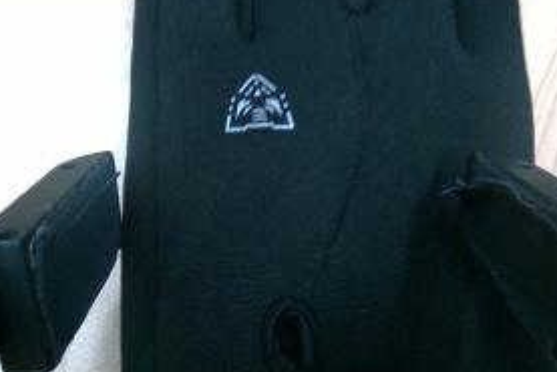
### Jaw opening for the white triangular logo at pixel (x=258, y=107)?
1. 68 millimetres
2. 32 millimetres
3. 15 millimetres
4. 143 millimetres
3

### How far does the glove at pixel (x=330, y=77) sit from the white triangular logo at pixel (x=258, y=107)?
22 millimetres

